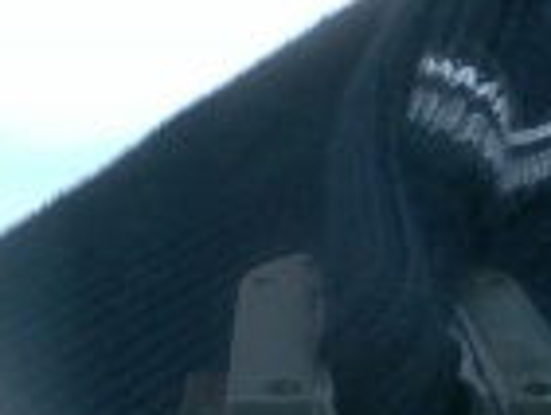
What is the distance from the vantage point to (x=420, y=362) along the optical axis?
3.51 inches

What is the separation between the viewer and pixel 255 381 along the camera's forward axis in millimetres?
81

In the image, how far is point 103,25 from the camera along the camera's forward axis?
1.038 feet

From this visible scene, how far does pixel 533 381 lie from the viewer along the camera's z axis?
3.12 inches

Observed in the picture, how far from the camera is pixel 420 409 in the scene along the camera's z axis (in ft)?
0.289

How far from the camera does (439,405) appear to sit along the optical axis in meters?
0.088

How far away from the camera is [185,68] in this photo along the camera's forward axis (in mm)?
295

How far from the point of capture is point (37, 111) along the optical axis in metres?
0.283
